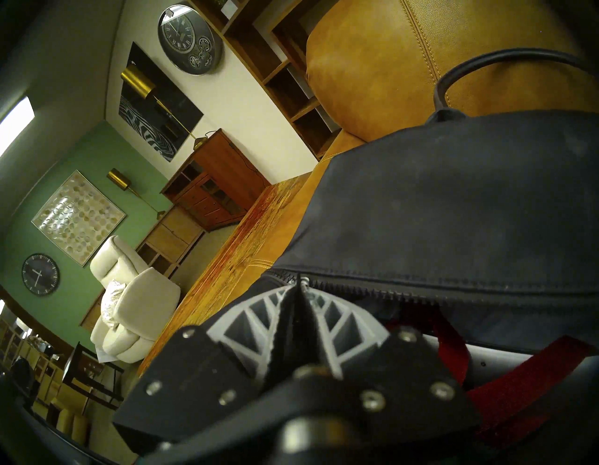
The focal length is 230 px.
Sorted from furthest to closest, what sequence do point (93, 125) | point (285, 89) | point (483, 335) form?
1. point (93, 125)
2. point (285, 89)
3. point (483, 335)

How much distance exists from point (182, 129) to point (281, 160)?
1.359 meters

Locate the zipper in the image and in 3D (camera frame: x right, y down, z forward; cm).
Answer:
(373, 291), at (3.3, 2.8, 9.7)

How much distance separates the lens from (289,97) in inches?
58.34

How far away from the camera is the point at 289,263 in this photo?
13.8 centimetres

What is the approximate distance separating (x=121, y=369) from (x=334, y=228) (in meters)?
3.095

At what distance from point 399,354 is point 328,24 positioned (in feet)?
1.810

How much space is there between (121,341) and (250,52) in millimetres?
2346

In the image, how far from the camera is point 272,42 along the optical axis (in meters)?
1.385

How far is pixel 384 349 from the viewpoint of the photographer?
2.63 inches

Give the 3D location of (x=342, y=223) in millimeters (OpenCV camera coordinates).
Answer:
(25, -2, 124)

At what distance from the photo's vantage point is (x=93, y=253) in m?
2.935

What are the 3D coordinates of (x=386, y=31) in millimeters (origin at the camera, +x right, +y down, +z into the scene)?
(142, -305, 305)

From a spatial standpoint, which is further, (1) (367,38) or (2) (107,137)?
(2) (107,137)

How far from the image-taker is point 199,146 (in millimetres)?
2140

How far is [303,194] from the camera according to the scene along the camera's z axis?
467 millimetres

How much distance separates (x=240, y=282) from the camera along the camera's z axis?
391mm

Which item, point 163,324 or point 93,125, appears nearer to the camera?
point 163,324
